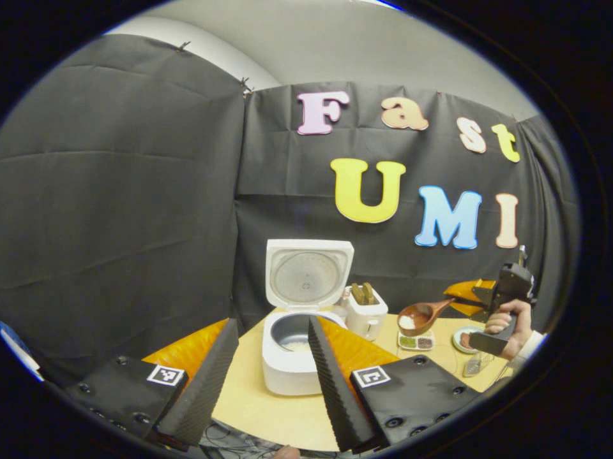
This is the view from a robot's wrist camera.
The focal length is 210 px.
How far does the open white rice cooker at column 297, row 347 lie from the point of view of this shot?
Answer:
About 0.584 metres
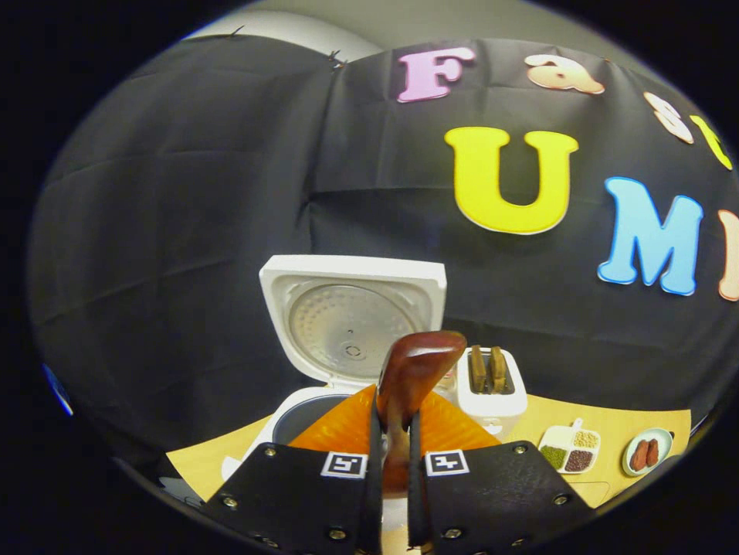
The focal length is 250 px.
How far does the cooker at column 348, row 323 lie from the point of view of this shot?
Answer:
About 0.304 metres
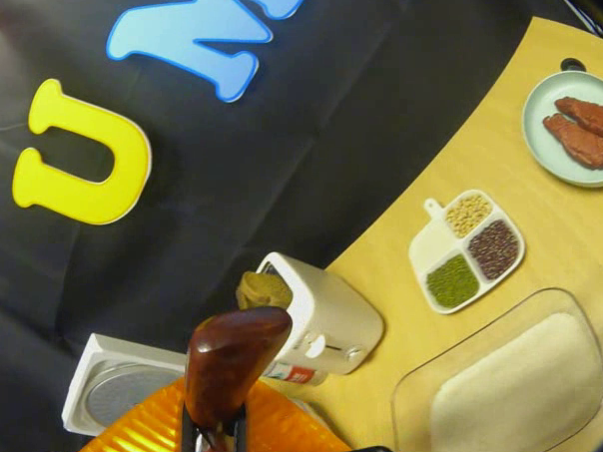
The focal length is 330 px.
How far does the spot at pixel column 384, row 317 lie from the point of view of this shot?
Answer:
About 0.497 metres
